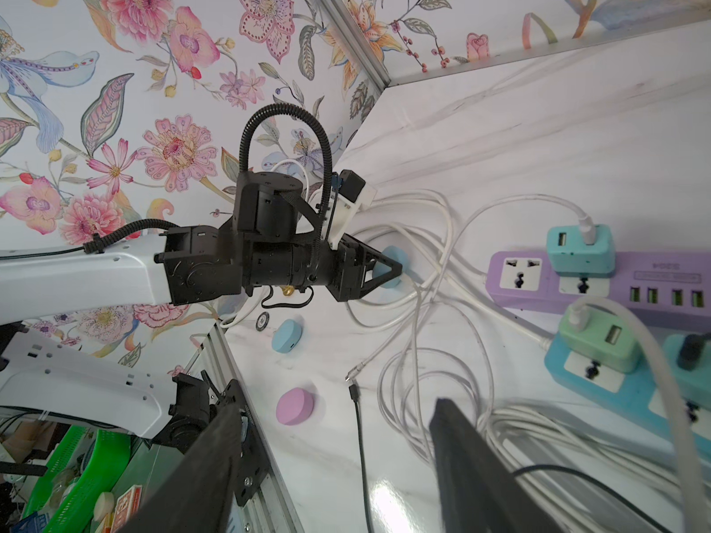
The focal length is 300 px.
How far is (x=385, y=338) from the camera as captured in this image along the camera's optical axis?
1.380ft

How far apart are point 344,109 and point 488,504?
2.811 ft

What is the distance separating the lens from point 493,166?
1.458 feet

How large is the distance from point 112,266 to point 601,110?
566mm

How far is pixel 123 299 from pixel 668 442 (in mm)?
454

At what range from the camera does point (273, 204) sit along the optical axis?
0.30 m

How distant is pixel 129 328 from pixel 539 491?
780 millimetres

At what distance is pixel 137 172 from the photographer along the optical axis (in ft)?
1.86

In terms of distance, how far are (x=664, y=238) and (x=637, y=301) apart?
0.264 ft

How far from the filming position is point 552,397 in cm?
28.9

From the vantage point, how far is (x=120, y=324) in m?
0.64

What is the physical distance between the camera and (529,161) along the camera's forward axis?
414 mm

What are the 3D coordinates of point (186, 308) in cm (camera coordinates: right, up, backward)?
(-42.7, -9.7, -71.4)

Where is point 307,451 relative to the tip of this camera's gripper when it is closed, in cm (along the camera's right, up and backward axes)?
(-6.0, -19.0, -31.8)

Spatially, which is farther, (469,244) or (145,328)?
(145,328)

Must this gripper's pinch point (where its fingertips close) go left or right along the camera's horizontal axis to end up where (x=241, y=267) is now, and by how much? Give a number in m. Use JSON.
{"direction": "left", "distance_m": 0.112}

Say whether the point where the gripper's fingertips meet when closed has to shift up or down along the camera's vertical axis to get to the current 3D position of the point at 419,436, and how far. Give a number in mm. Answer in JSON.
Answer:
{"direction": "down", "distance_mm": 123}

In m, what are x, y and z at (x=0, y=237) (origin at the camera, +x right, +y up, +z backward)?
(-0.641, 0.047, -0.474)

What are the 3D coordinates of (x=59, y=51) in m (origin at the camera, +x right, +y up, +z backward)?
(-0.505, 0.342, -0.446)

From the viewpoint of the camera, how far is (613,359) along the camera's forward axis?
0.732 feet

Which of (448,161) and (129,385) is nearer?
(129,385)

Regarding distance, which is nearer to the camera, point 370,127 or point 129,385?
point 129,385

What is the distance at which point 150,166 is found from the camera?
57.8 cm

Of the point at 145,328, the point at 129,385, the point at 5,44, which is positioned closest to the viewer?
the point at 129,385

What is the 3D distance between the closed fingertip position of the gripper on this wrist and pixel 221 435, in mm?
33

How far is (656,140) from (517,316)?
21.8 cm

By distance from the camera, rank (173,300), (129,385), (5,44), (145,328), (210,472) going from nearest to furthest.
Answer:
(210,472) < (173,300) < (129,385) < (5,44) < (145,328)
